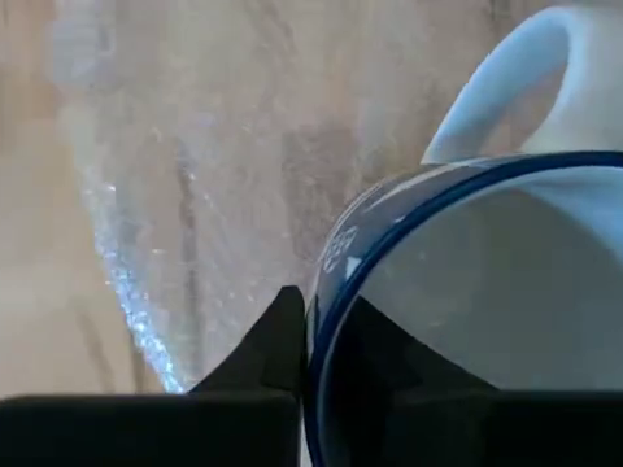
I'd like the distance from the camera to the spot at pixel <549, 257>.
0.120 meters
the camera and the spot at pixel <134, 410> less than 0.02 meters apart? (yes/no)
no
So is the spot at pixel <227, 153> further from the camera than 0.4 meters, would you say? (yes/no)
no
